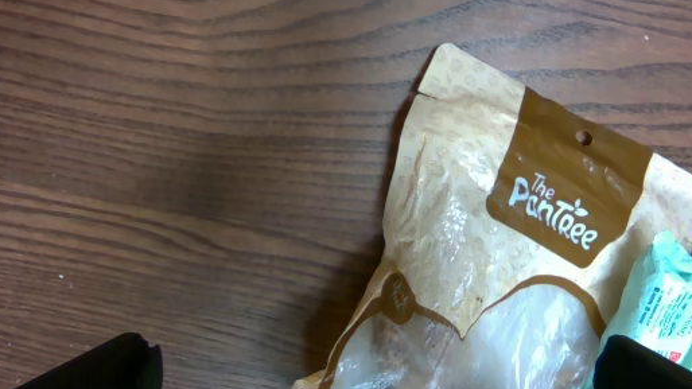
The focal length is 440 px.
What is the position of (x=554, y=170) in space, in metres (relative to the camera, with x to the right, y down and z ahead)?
(0.088, -0.010, 0.181)

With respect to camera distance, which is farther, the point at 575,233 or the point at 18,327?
the point at 18,327

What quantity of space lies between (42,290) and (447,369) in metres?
0.201

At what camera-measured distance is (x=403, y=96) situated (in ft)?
0.656

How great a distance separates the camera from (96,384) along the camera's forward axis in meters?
0.076

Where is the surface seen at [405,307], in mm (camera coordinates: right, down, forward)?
(25, 46, 177)

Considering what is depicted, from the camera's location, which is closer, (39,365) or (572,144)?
(572,144)

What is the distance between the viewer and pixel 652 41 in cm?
19.2

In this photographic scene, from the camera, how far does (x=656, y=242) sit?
0.597 feet

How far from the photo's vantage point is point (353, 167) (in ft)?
0.676

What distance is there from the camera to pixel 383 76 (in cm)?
19.9

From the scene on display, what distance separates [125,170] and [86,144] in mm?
21

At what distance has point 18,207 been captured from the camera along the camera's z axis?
0.709 feet

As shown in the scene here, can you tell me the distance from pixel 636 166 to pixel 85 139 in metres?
0.255

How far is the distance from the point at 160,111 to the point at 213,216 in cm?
5.4

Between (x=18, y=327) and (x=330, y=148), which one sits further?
(x=18, y=327)

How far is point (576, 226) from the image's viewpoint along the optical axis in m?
0.185

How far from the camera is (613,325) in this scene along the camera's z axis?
0.192 m

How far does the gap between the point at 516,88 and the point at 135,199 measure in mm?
185

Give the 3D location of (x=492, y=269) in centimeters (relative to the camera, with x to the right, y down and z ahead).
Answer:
(6.1, 3.1, 17.8)

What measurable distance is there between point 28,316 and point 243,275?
0.113 m
